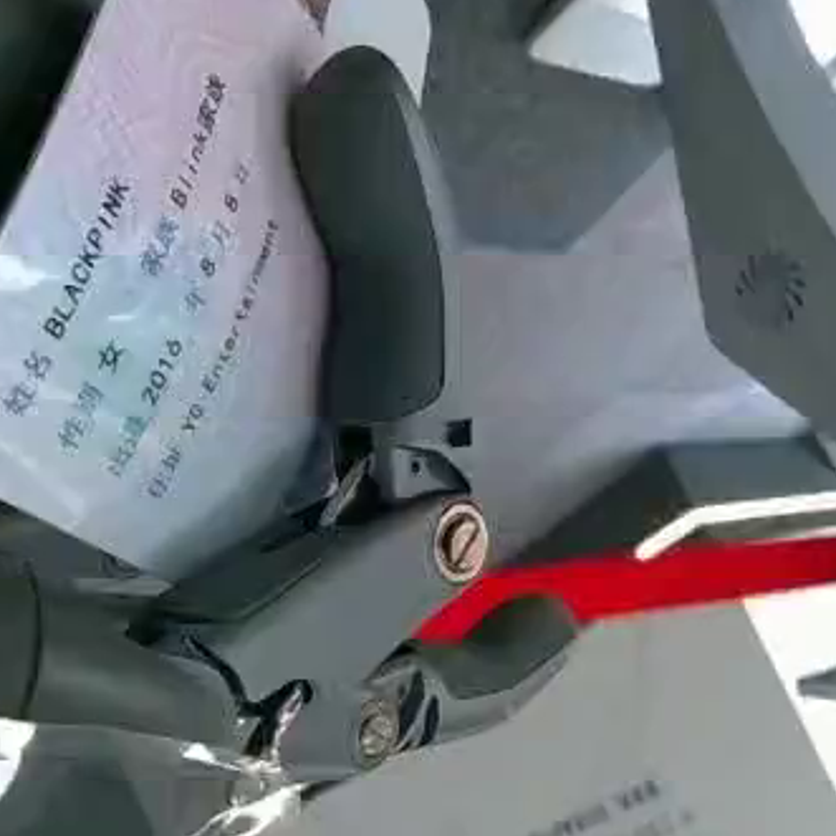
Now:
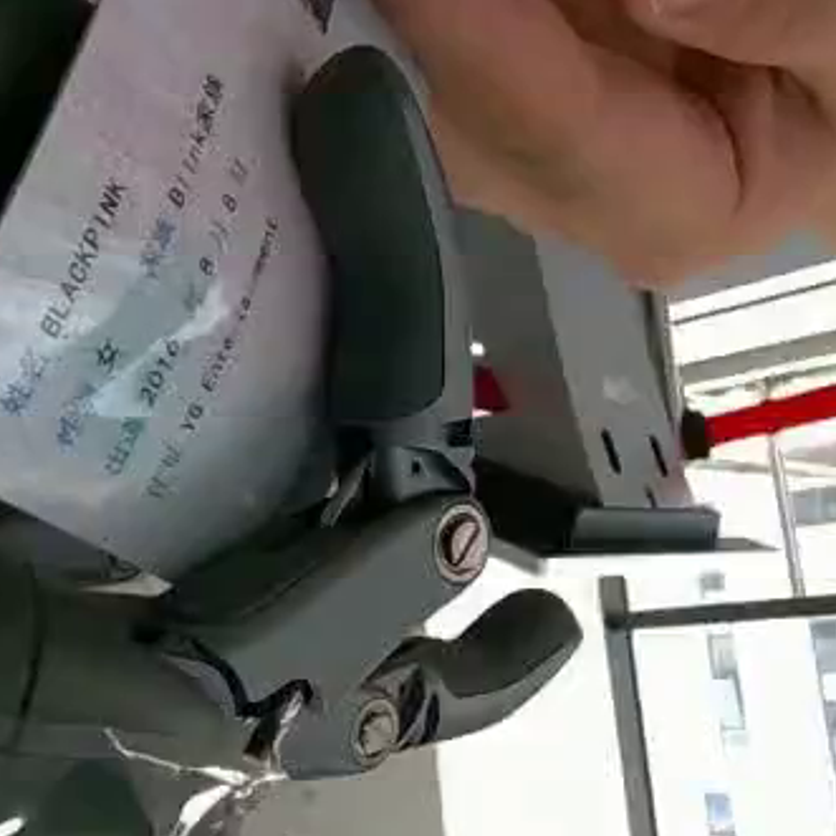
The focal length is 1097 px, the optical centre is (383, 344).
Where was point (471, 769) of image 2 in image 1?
out of view
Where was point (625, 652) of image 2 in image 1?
out of view
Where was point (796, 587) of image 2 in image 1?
out of view
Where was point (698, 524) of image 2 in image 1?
out of view
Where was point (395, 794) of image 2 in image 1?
out of view
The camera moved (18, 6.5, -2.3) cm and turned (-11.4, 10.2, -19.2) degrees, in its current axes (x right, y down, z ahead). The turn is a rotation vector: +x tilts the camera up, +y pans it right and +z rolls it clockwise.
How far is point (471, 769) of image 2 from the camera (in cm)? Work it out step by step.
Match in image 1: out of view, so can't triangulate
Estimated depth: about 300.0 cm
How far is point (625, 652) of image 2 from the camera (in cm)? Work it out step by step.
Match in image 1: out of view, so can't triangulate
Estimated depth: about 382.5 cm
